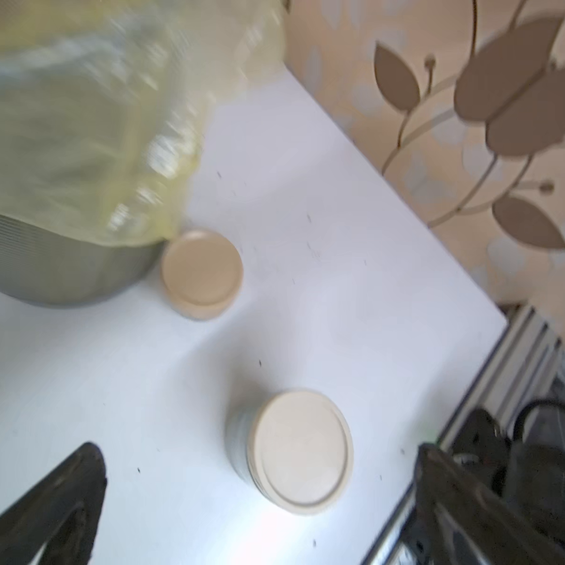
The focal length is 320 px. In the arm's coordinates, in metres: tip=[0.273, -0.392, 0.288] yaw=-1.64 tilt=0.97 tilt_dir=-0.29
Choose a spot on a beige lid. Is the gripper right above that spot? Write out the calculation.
Beige lid: pixel (200, 262)
Spot straight below the gripper: (181, 453)
Gap right in the image ≈ -0.007 m (measured in the arm's xy plane; from this camera angle, the point appears right of the landing spot)
Gap up in the image ≈ 0.158 m
Image right, in the arm's axes = (cos(yaw), sin(yaw)) = (cos(-1.64), sin(-1.64)) = (-0.069, -0.998)
Image up, in the arm's axes = (-sin(yaw), cos(yaw)) = (0.998, -0.069)
Move = gap right × image right + gap up × image up = -0.007 × (-0.069, -0.998) + 0.158 × (0.998, -0.069) = (0.158, -0.004) m
New position = tip + move = (0.273, -0.392) + (0.158, -0.004) = (0.431, -0.396) m
Distance to move = √(0.158² + (-0.004)²) = 0.158 m
Lined up (within 0.02 m)? 0.158 ≥ 0.02, so no
